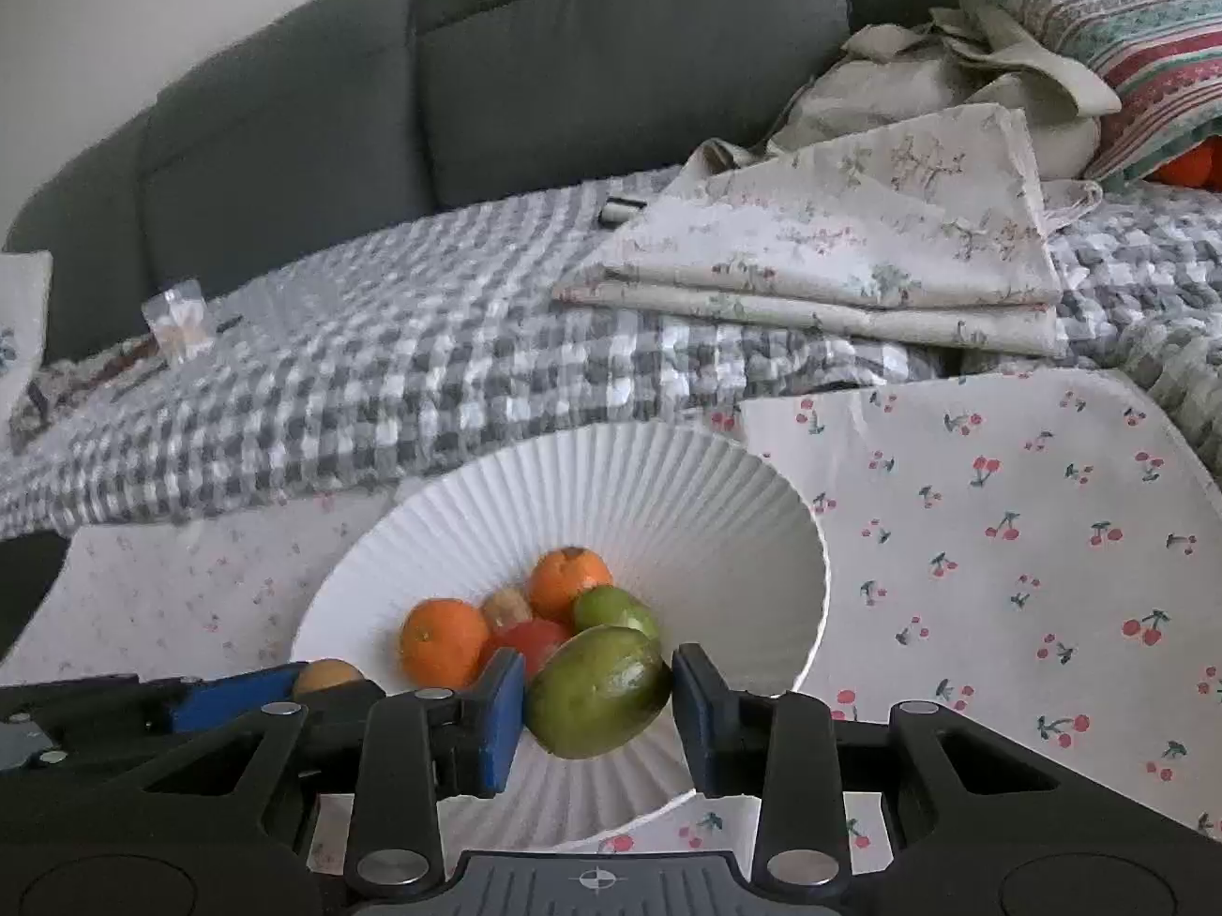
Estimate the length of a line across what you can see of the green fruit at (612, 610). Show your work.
Real size ≈ 3.0 cm
Opposite edges: (573, 605), (653, 616)
Size in pixels = √((653 - 573)² + (616 - 605)²) = 81 px
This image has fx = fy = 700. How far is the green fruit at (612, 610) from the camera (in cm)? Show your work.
Distance from the camera = focal length × real size / size in pixels = 700 × 3.0 / 81 = 25.9 cm
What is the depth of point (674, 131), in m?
0.723
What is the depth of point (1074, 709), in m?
0.181
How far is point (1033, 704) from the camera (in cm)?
19.1
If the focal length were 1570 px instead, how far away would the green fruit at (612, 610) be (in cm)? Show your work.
Distance from the camera = focal length × real size / size in pixels = 1570 × 3.0 / 81 = 58.1 cm
